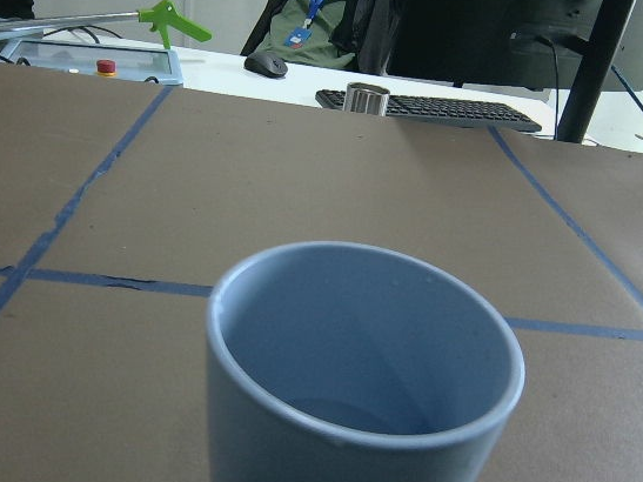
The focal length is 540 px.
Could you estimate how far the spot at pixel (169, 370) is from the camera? 25.7cm, roughly.
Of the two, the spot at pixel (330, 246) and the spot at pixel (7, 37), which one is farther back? The farther one is the spot at pixel (7, 37).
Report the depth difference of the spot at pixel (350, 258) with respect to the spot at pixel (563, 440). That's about -9.1cm.
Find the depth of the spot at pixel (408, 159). I'd say 56.5cm.
